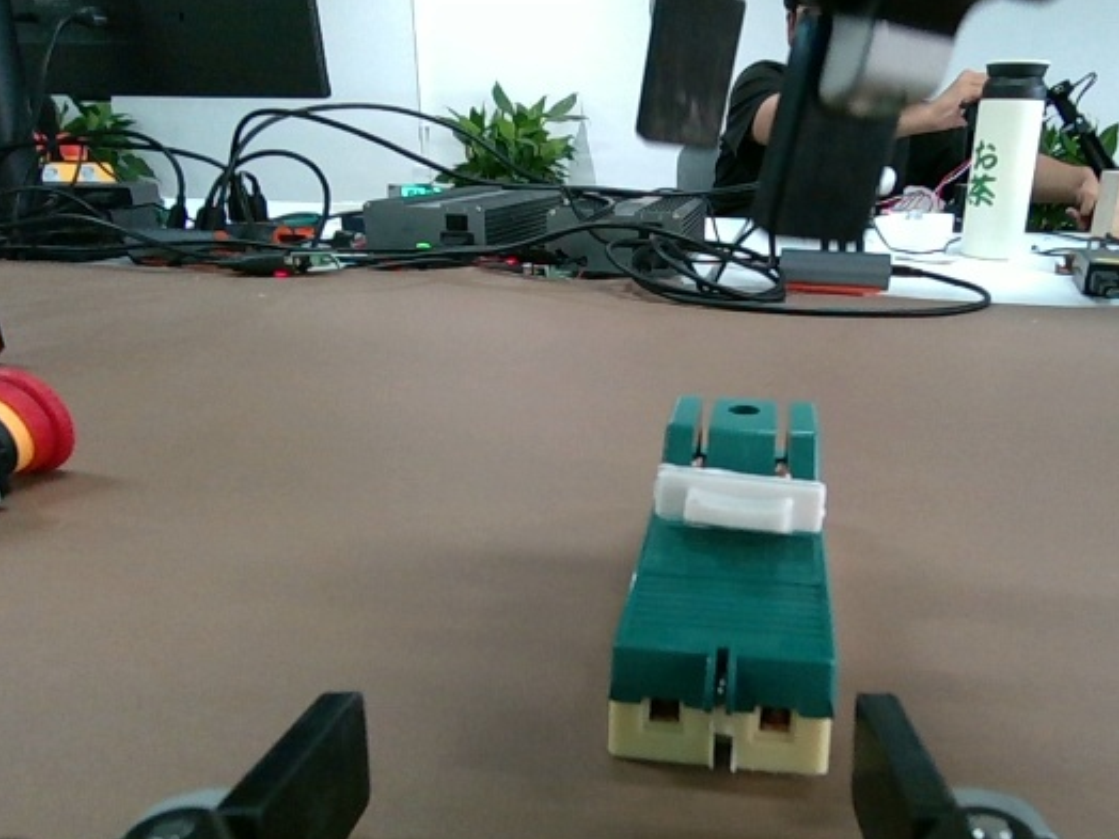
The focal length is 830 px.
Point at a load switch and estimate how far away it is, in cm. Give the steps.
Position in the image: (727, 607)
Edge pixels: (633, 575), (828, 592)
Apparent span = √((828 − 633)² + (592 − 575)²) = 196 px
Actual span ≈ 4.2 cm
Distance = focal length × actual span ÷ apparent span = 830 × 4.2 ÷ 196 = 17.8 cm
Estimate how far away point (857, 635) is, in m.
0.22
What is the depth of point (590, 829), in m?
0.15
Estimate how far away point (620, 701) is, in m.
0.16
